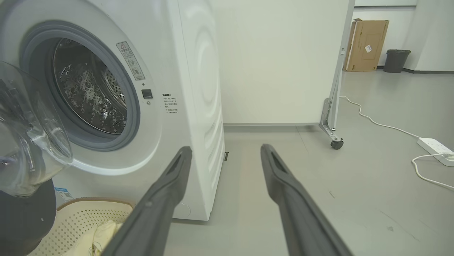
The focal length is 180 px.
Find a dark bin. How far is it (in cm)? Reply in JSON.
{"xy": [396, 60], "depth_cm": 242.5}
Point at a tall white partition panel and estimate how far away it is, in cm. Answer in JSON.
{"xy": [277, 60], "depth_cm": 91.8}
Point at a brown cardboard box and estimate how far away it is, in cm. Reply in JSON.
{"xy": [367, 44], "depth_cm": 241.5}
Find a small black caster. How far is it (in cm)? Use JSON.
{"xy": [336, 144], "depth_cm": 91.6}
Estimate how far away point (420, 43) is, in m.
2.287
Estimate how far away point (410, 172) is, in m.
0.738
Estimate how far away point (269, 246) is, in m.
0.525
